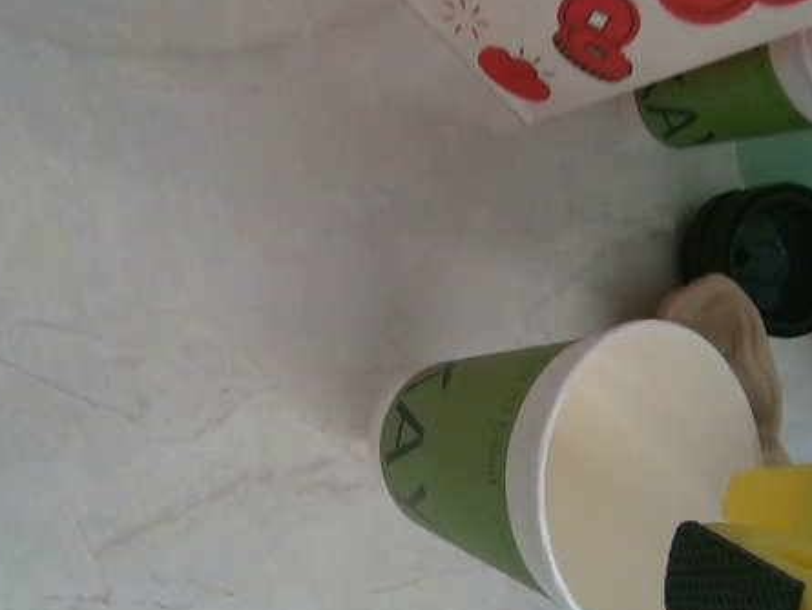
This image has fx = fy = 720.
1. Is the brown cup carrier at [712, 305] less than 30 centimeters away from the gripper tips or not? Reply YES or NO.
NO.
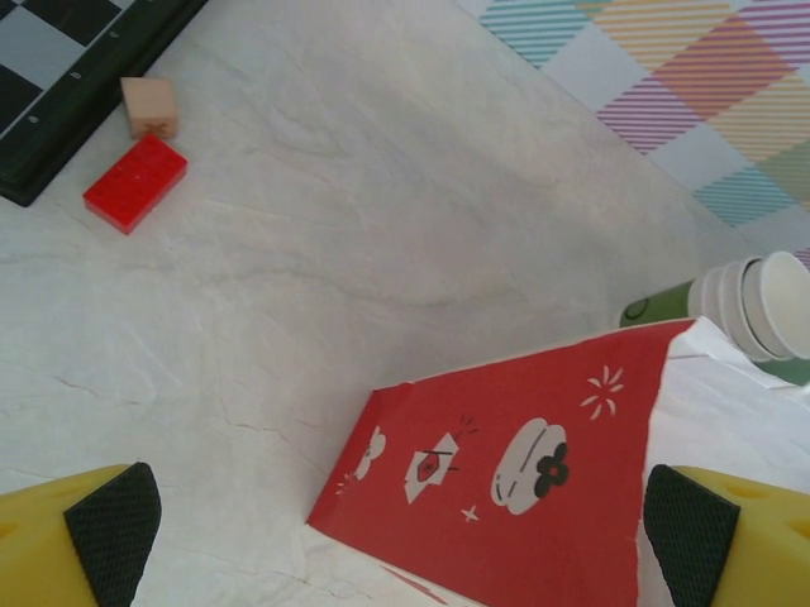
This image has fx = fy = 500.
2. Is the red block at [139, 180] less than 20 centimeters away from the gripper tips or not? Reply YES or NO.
NO.
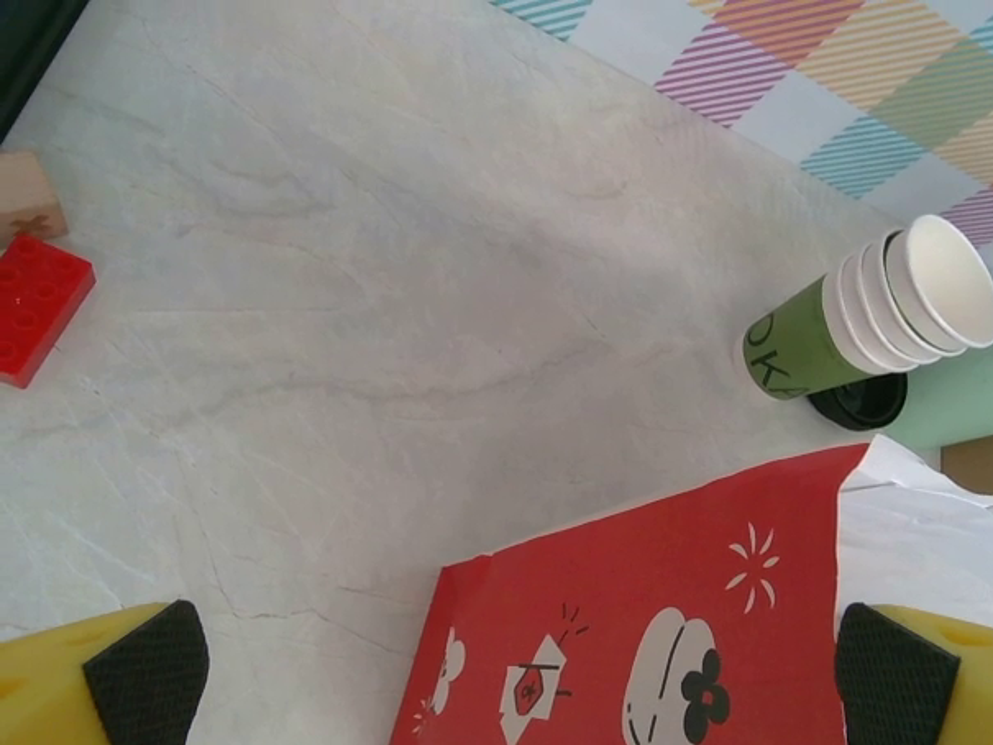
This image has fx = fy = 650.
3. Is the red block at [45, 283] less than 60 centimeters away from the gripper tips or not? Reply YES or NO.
YES.
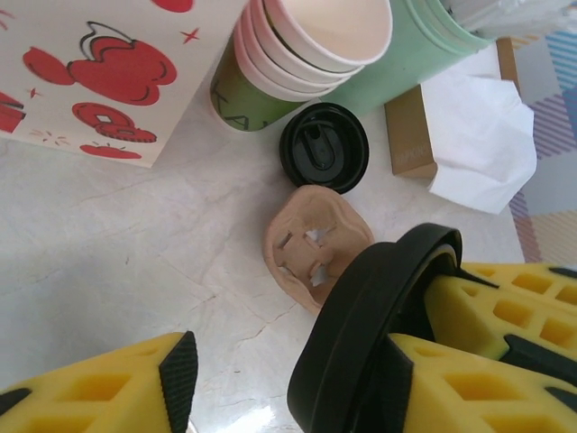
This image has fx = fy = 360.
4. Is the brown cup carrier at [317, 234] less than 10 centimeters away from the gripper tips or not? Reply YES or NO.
NO.
